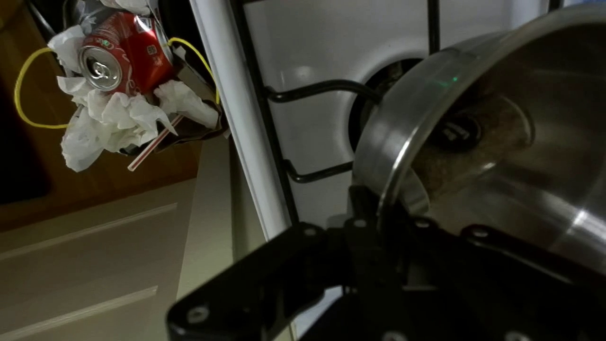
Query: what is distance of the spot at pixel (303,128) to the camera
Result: Around 10.5 inches
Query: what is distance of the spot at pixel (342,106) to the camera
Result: Around 10.7 inches
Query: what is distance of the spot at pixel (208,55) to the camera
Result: Around 9.5 inches
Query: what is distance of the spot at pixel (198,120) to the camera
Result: Around 20.1 inches
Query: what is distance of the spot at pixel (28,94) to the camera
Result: Around 40.5 inches
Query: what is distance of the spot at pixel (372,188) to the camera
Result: Around 6.0 inches
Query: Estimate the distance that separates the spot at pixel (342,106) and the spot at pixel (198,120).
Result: Around 12.0 inches
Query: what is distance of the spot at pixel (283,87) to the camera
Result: Around 9.9 inches
